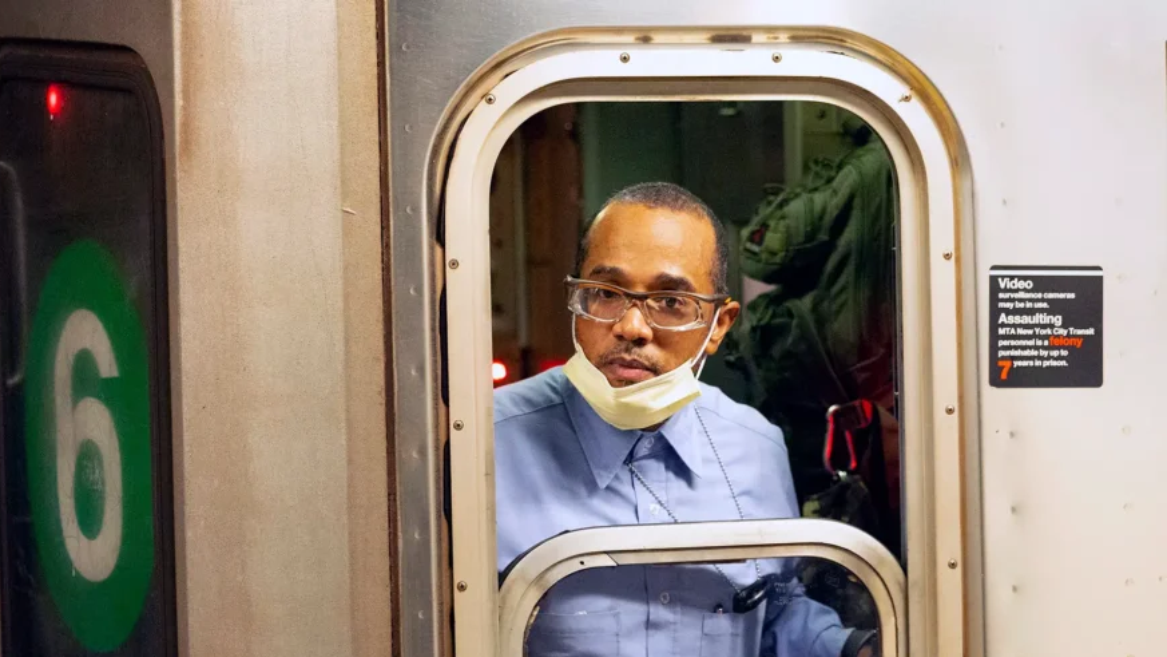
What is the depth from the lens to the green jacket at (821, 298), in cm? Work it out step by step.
Edge pixels: (877, 136), (882, 528)
Real span across the view ≈ 38.0 cm
Apparent span = √((882 − 877)² + (528 − 136)²) = 392 px
Focal length ≈ 3120 px
Distance = focal length × real span ÷ apparent span = 3120 × 38.0 ÷ 392 = 302.4 cm
